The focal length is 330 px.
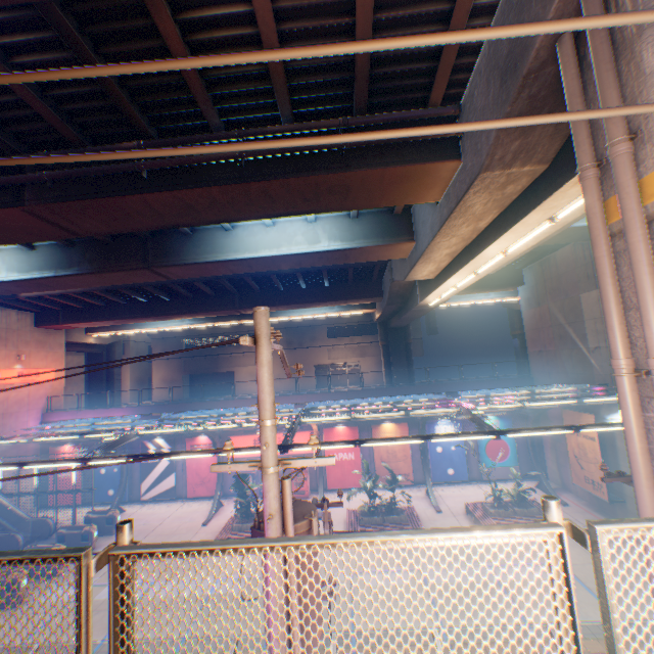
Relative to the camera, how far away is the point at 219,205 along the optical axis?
30.3 feet

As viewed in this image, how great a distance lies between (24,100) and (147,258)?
7094mm

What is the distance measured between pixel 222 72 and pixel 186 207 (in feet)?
11.5

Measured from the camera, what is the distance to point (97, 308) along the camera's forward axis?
84.1 ft

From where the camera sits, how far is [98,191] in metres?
8.43

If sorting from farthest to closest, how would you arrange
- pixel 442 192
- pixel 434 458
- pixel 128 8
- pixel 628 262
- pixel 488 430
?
pixel 434 458 > pixel 488 430 > pixel 442 192 > pixel 128 8 > pixel 628 262

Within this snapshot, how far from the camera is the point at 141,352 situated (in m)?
49.4

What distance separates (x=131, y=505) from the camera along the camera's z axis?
24172 millimetres

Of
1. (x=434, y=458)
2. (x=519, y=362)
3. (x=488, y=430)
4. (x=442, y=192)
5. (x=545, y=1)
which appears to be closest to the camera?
(x=545, y=1)

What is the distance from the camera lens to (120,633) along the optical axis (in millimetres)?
1729

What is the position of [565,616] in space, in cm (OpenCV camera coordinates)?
(119, 145, 163)

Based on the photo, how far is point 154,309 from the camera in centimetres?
2534

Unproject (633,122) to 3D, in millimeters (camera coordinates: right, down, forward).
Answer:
(3744, -2506, 4000)

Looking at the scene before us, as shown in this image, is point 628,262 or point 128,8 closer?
point 628,262

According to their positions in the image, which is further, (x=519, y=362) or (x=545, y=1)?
(x=519, y=362)

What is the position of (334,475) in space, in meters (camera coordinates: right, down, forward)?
(0.56, 10.83, 23.81)

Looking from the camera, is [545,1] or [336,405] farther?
[336,405]

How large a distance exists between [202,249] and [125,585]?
13592mm

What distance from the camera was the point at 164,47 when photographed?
20.8 ft

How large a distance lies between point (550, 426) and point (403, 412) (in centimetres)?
523

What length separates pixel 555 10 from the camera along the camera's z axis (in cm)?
449

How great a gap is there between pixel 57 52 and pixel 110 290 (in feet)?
65.7

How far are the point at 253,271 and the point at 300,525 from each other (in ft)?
42.1
